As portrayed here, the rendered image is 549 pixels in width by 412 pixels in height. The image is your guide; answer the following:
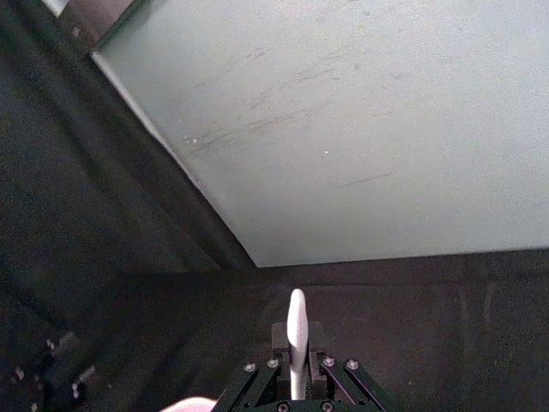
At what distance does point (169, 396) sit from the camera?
44.8 centimetres

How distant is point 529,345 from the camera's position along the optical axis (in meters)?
0.277

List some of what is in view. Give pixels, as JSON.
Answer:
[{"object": "spoon", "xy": [296, 330]}]

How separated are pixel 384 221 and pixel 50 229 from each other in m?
0.799

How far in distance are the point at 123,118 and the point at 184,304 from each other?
51.8 centimetres

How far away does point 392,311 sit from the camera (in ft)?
1.210

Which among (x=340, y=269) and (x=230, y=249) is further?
(x=230, y=249)

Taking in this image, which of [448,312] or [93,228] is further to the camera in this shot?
[93,228]

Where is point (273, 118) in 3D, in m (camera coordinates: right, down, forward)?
(-0.001, -0.194, 0.737)

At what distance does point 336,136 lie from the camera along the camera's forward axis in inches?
27.62

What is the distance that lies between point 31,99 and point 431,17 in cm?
83.7

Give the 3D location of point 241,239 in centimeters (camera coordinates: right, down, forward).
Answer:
(-10.1, 10.4, 106.4)

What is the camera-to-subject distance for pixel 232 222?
3.381 ft

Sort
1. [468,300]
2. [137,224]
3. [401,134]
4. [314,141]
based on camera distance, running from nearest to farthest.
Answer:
[468,300]
[401,134]
[314,141]
[137,224]

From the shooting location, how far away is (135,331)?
625 mm

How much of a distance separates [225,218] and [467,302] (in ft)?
2.552

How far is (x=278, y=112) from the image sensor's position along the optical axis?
0.724 m

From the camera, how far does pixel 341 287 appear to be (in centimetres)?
43.2
